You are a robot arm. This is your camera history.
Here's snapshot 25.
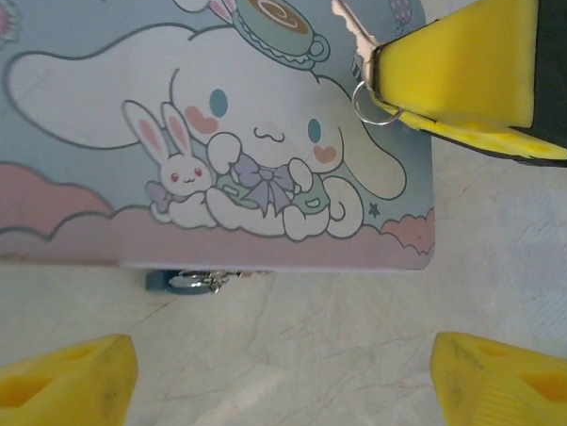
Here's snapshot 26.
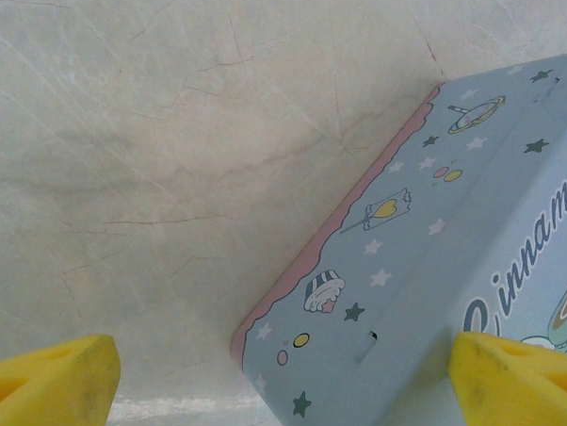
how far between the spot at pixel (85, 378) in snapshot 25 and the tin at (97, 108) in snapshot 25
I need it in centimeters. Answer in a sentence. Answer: It's about 5.8 cm.
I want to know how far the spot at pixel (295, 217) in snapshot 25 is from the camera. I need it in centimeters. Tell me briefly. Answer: Around 11.4 cm.
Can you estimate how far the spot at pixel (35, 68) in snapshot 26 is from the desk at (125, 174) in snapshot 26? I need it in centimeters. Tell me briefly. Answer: Just about 3.9 cm.
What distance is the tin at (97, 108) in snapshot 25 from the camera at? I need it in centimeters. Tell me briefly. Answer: Around 8.4 cm.
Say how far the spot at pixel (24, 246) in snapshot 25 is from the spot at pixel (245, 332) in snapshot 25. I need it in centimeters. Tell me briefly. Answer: Roughly 12.5 cm.
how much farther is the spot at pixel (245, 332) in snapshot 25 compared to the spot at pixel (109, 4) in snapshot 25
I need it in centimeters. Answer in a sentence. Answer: The spot at pixel (245, 332) in snapshot 25 is 9.4 cm farther back.
